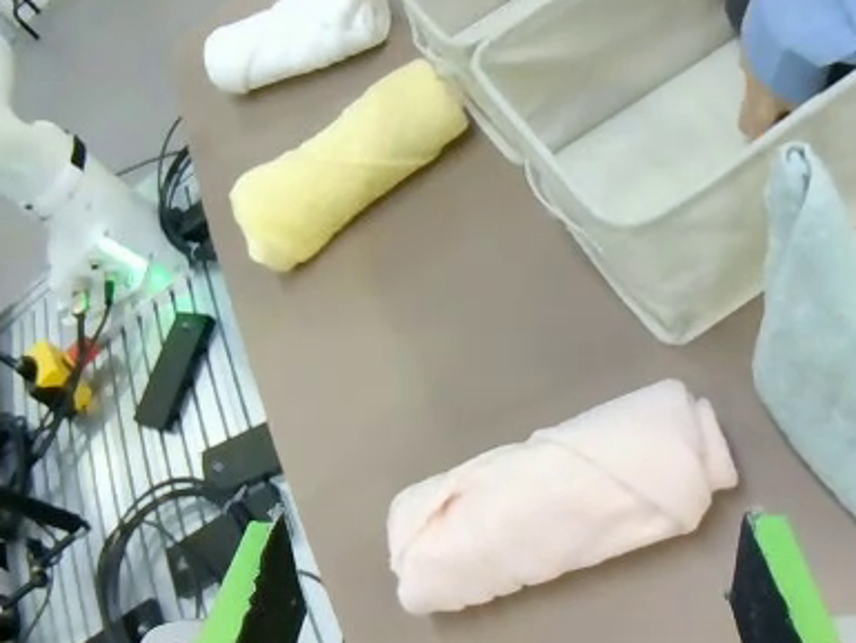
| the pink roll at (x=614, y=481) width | 8.3cm. |
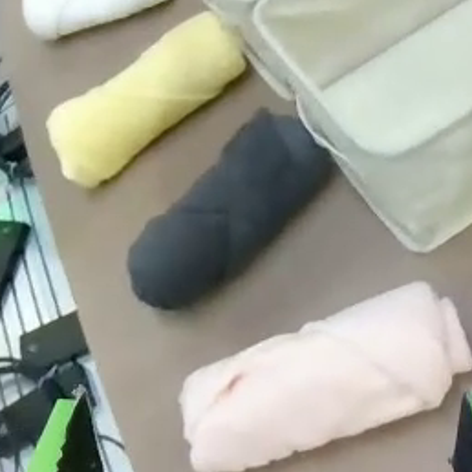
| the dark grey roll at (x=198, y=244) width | 8.2cm. |
